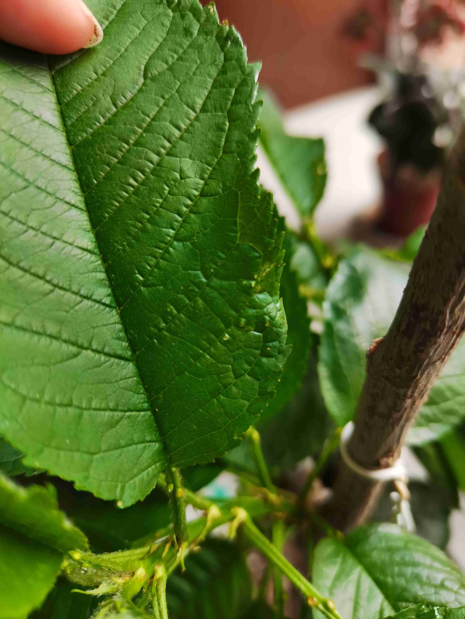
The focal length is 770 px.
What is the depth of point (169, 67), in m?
0.138
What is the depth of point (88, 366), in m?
0.137
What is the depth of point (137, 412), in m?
0.143
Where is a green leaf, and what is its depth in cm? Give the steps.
Pixel: (294, 335)
Edge pixels: (281, 410), (283, 220)
Span in the image = √((283 − 281)² + (410 − 220)²) = 190 px
Actual span ≈ 4.2 cm
Depth = focal length × actual span / span in the image = 770 × 4.2 / 190 = 17.0 cm
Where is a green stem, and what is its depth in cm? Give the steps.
Pixel: (178, 507)
Edge pixels: (173, 467), (181, 544)
Span in the image = √((181 − 173)² + (544 − 467)²) = 77 px
Actual span ≈ 1.5 cm
Depth = focal length × actual span / span in the image = 770 × 1.5 / 77 = 15.0 cm
